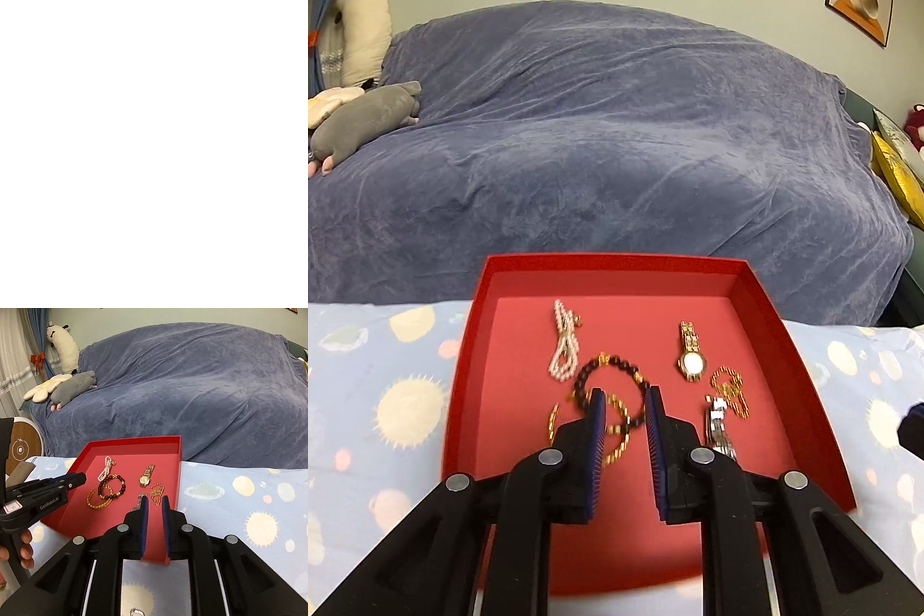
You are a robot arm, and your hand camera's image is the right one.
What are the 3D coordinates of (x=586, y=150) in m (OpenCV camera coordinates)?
(-0.065, -0.339, 0.595)

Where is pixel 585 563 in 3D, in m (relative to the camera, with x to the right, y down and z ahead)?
(-0.020, 0.151, 0.133)

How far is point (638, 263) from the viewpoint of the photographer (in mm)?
268

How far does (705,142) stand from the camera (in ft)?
2.368

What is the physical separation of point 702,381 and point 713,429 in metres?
0.047

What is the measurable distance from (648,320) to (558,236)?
43.4cm

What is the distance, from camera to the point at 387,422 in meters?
0.174

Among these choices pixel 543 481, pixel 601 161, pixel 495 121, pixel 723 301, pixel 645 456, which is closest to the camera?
pixel 543 481

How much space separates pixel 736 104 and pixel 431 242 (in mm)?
1036

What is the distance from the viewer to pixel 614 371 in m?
0.235

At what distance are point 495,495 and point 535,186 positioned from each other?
61.7 cm

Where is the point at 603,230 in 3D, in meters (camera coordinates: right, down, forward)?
(-0.026, -0.168, 0.645)

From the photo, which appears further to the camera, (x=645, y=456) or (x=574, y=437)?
(x=645, y=456)

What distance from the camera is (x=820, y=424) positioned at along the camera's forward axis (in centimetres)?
16.7

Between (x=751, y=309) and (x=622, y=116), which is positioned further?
(x=622, y=116)

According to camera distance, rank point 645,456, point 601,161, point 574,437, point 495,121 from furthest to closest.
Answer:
point 495,121 → point 601,161 → point 645,456 → point 574,437

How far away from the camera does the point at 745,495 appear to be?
58mm

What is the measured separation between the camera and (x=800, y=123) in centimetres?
85.5

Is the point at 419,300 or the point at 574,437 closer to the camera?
the point at 574,437

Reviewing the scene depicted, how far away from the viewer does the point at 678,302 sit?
11.58 inches

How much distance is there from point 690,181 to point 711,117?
0.438 metres

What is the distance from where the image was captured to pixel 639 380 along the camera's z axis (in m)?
0.226

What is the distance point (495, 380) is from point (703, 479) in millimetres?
187
